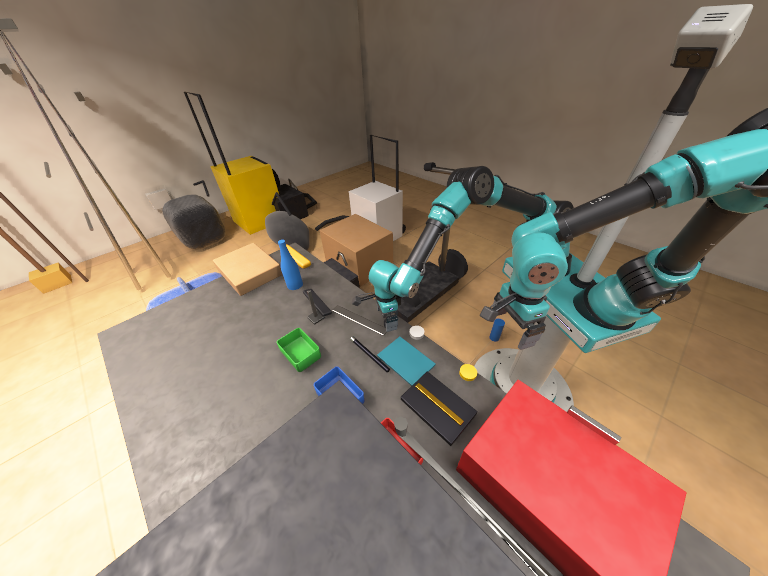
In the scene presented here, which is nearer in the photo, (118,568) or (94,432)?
(118,568)

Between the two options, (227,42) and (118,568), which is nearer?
(118,568)

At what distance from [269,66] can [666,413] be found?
4.449 m

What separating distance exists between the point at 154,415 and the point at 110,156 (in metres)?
3.001

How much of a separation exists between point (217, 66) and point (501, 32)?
8.924 ft

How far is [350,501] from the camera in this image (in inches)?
17.84

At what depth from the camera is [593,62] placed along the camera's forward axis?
228.0cm

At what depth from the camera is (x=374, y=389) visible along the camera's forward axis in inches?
34.40

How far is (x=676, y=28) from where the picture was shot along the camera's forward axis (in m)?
1.918

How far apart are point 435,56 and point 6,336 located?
4.521 meters

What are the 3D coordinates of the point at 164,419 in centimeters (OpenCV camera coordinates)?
(-62.8, 37.6, 82.8)

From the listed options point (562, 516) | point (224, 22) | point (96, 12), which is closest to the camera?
point (562, 516)

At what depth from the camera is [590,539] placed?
0.507m

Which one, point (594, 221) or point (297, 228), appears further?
point (297, 228)

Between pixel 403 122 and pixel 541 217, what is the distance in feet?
12.742

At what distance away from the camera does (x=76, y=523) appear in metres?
1.288

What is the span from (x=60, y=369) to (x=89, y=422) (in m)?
0.586

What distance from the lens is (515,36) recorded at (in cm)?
255.6

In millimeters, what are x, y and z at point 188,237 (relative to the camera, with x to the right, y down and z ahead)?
(-1842, -476, 2729)

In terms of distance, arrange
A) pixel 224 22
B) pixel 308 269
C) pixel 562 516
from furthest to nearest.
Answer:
pixel 224 22 > pixel 308 269 > pixel 562 516

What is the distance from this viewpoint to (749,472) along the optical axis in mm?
1339

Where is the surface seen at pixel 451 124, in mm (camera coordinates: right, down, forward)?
(789, -1912, 3387)

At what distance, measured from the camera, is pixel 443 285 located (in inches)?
84.45
